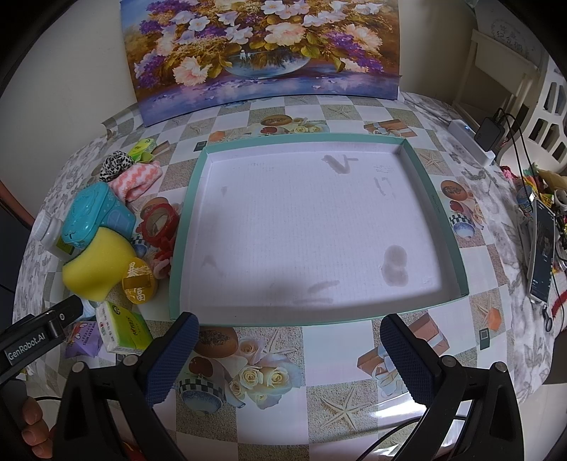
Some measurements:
Q1. Depth-wise, which is further back, the surface at <158, 163> or the empty tray at <354, 227>?
A: the empty tray at <354, 227> B: the surface at <158, 163>
A1. B

Q2. Please tell me the depth of the surface at <223, 275> as seen from the camera.
A: 10.5 cm B: 21.5 cm
A2. B

Q3. Which has the lower depth value, the surface at <145, 371> or the surface at <376, 423>?
A: the surface at <145, 371> B: the surface at <376, 423>
A3. A

Q4. What's the depth of the surface at <301, 62> in this frame?
A: 16.6 cm B: 31.2 cm
A4. B

Q5. please estimate depth for the surface at <402, 126>
A: 14.6 cm B: 30.9 cm
A5. B

Q6. Please report the distance between the lens and the surface at <295, 345>.
A: 38.8 cm B: 18.5 cm
A6. B

Q7. Estimate the true distance between the surface at <301, 62> and the empty tray at <354, 227>.
A: 35.7 cm B: 20.6 cm
A7. A

Q8. Estimate how far the surface at <223, 275> lies from the surface at <295, 345> in the physical scene.
A: 19.7 cm B: 77.1 cm C: 39.0 cm D: 10.0 cm
A8. D

